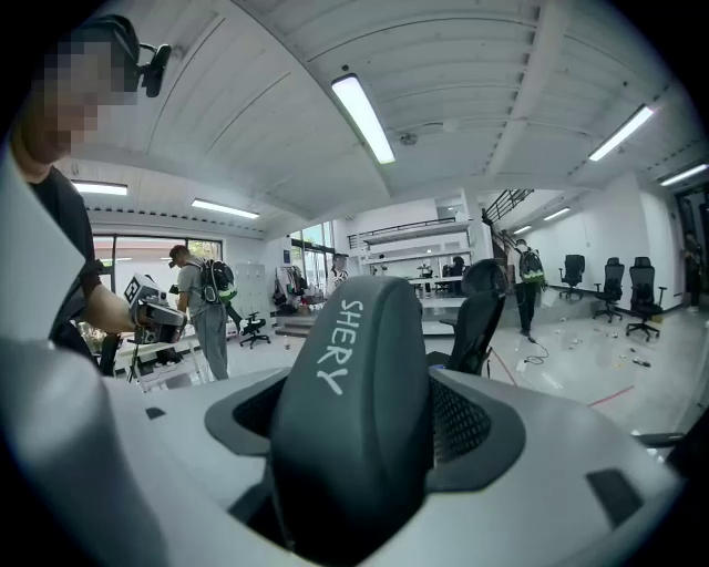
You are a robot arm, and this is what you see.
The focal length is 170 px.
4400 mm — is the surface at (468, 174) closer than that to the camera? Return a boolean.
true

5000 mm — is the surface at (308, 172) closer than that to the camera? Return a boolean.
true

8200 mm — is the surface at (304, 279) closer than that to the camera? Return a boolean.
true

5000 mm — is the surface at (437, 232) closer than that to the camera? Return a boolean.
true

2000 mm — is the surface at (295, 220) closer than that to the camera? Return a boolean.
false

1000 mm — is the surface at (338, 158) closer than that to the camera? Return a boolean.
false

